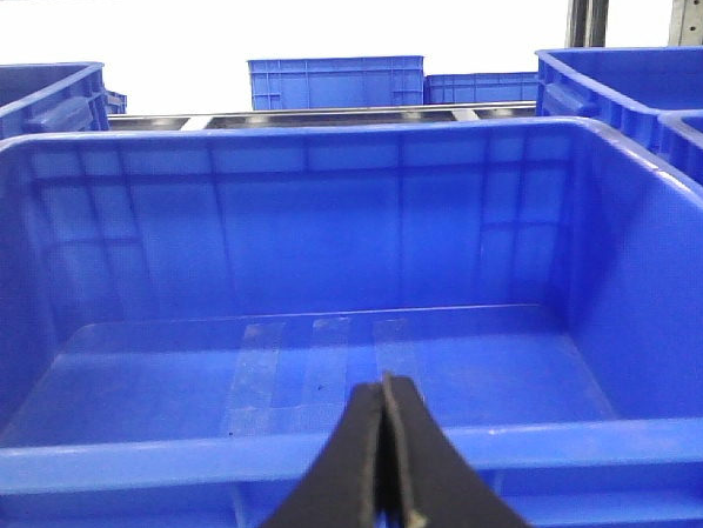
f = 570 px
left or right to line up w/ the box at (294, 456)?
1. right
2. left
2.
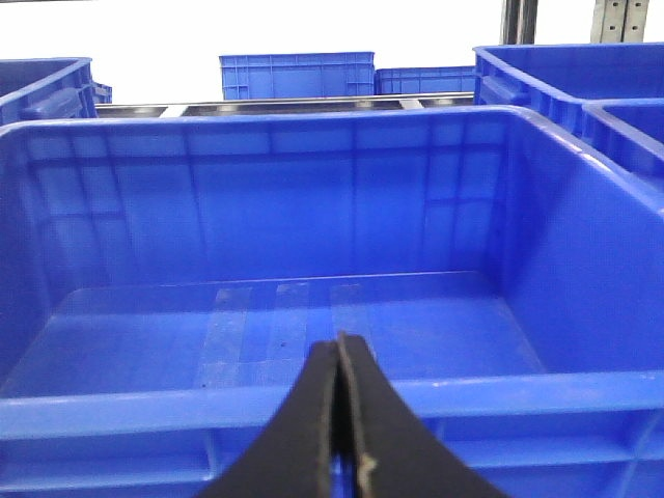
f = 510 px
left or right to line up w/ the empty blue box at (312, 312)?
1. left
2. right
1.
